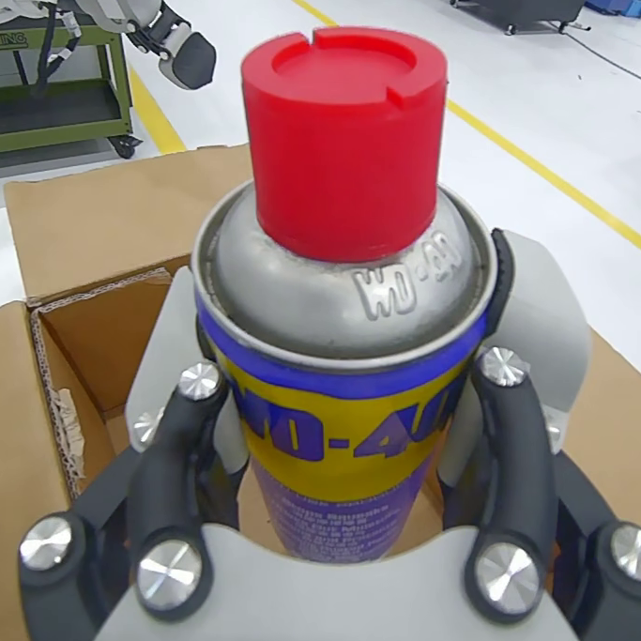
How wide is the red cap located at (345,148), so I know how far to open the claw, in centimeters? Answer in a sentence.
The red cap located at (345,148) measures 3.0 centimeters across.
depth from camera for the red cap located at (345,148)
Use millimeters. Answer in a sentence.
The red cap located at (345,148) sits 63 millimeters from the camera.
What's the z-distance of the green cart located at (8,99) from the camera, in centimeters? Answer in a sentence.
The distance between the lens and the green cart located at (8,99) is 143.1 centimeters.
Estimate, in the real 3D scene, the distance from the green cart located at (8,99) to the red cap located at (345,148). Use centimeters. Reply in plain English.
Straight-line distance, the green cart located at (8,99) to the red cap located at (345,148): 185.5 centimeters.
